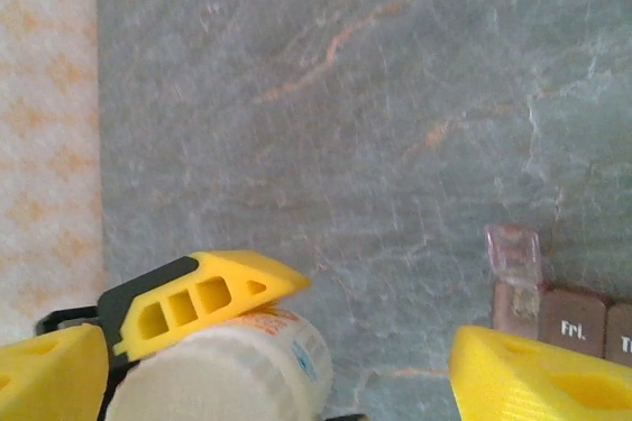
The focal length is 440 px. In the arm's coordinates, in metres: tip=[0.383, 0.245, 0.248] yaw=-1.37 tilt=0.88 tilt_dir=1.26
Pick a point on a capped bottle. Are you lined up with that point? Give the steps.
Capped bottle: pixel (216, 399)
Where the gripper would land, going straight down: (279, 346)
Gap right in the image ≈ -0.005 m
Gap up in the image ≈ -0.009 m
Image right, in the arm's axes = (cos(yaw), sin(yaw)) = (cos(-1.37), sin(-1.37)) = (0.199, -0.980)
Image up, in the arm's axes = (-sin(yaw), cos(yaw)) = (0.980, 0.199)
Move = gap right * image right + gap up * image up = -0.005 * (0.199, -0.980) + (-0.009) * (0.980, 0.199) = (-0.010, 0.003) m
Target = tip + move = (0.383, 0.245) + (-0.010, 0.003) = (0.373, 0.248) m
Length of the move = sqrt((-0.010)^2 + 0.003^2) = 0.010 m
Lined up (within 0.02 m)? 0.010 < 0.02, so yes
